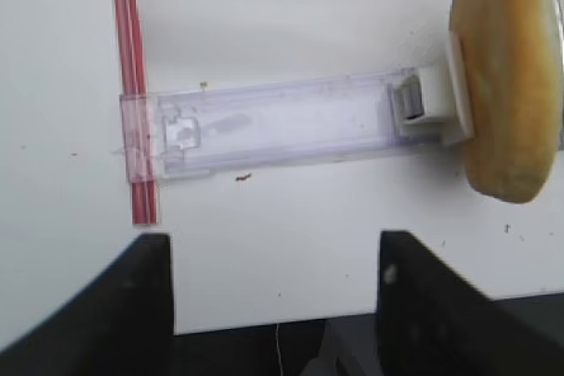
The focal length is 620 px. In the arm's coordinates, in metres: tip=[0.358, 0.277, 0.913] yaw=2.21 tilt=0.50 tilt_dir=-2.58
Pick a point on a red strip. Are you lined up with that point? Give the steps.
Red strip: at (126, 50)
Where the gripper would land: (258, 238)
Error right in the image ≈ -0.060 m
Error up in the image ≈ 0.086 m
Image right, in the arm's axes = (cos(yaw), sin(yaw)) = (cos(2.21), sin(2.21)) = (-0.597, 0.803)
Image up, in the arm's axes = (-sin(yaw), cos(yaw)) = (-0.803, -0.597)
Move = error right · image right + error up · image up = -0.060 · (-0.597, 0.803) + 0.086 · (-0.803, -0.597) = (-0.033, -0.100) m
Target = tip + move = (0.358, 0.277) + (-0.033, -0.100) = (0.325, 0.177) m
Length of the move = √((-0.033)² + (-0.100)²) = 0.105 m
Lined up (within 0.02 m)? 0.105 ≥ 0.02, so no
